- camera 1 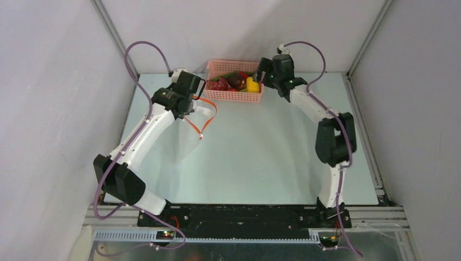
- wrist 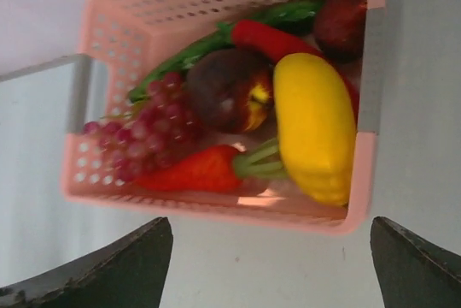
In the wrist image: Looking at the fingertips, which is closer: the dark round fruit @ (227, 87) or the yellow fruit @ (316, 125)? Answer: The yellow fruit.
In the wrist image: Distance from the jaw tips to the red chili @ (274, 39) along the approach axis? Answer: 20.3 cm.
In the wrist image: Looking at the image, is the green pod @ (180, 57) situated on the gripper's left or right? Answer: Left.
